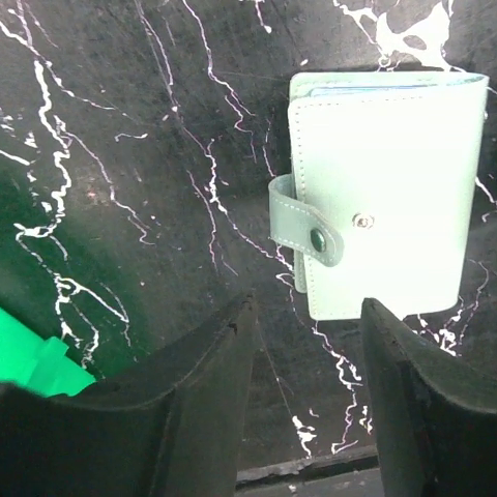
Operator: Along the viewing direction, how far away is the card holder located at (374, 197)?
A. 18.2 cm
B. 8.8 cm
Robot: A
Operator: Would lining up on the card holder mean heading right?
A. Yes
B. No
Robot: A
